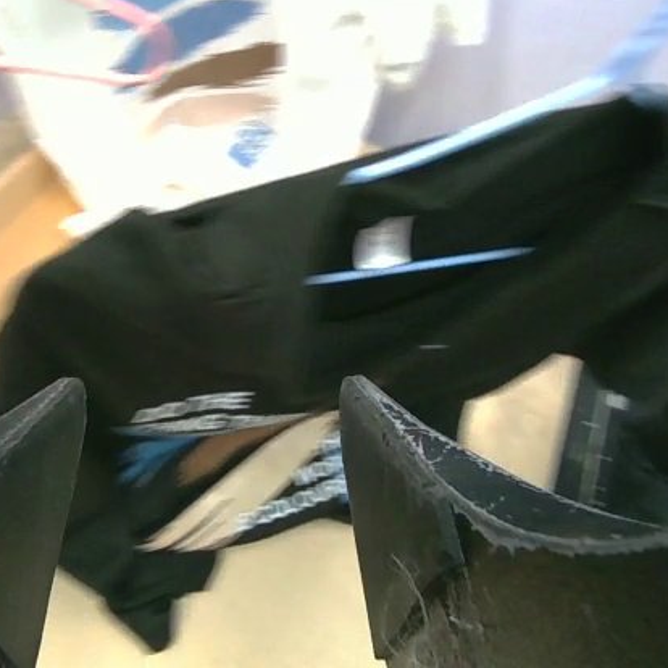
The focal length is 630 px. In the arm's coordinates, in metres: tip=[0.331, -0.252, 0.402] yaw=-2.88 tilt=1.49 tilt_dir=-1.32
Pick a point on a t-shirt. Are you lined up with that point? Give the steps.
T-shirt: at (239, 297)
Where the gripper would land, going straight down: (173, 646)
Error right in the picture ~ 0.010 m
Error up in the picture ~ 0.053 m
Picture right, in the arm's axes = (cos(yaw), sin(yaw)) = (cos(-2.88), sin(-2.88)) = (-0.966, -0.259)
Picture up, in the arm's axes = (-sin(yaw), cos(yaw)) = (0.259, -0.966)
Move = error right * picture right + error up * picture up = 0.010 * (-0.966, -0.259) + 0.053 * (0.259, -0.966) = (0.004, -0.054) m
New position = tip + move = (0.331, -0.252) + (0.004, -0.054) = (0.335, -0.306) m
Distance to move = sqrt(0.004**2 + (-0.054)**2) = 0.054 m
Lined up (within 0.02 m)? 0.054 >= 0.02, so no
